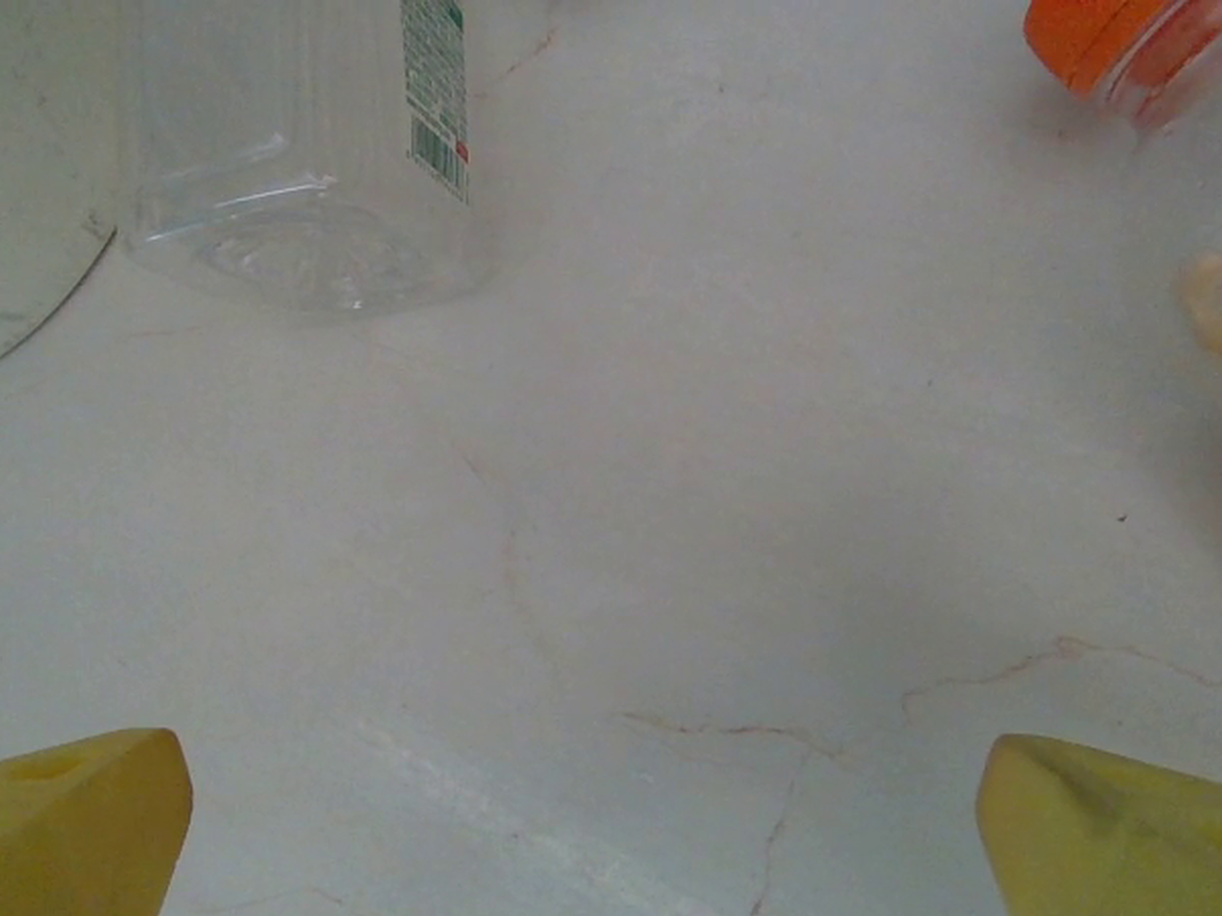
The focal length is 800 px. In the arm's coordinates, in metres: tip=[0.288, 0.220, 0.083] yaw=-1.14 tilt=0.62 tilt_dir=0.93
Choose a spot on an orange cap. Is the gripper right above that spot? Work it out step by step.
Orange cap: pixel (1125, 43)
Going straight down, the gripper lands at: (695, 678)
Offset right in the picture ≈ 0.068 m
Offset up in the picture ≈ 0.097 m
Picture right, in the arm's axes = (cos(yaw), sin(yaw)) = (cos(-1.14), sin(-1.14)) = (0.418, -0.909)
Picture up, in the arm's axes = (-sin(yaw), cos(yaw)) = (0.909, 0.418)
Move = offset right · picture right + offset up · picture up = 0.068 · (0.418, -0.909) + 0.097 · (0.909, 0.418) = (0.117, -0.021) m
New position = tip + move = (0.288, 0.220) + (0.117, -0.021) = (0.405, 0.199) m
Length of the move = √(0.117² + (-0.021)²) = 0.119 m
Lined up (within 0.02 m)? 0.119 ≥ 0.02, so no
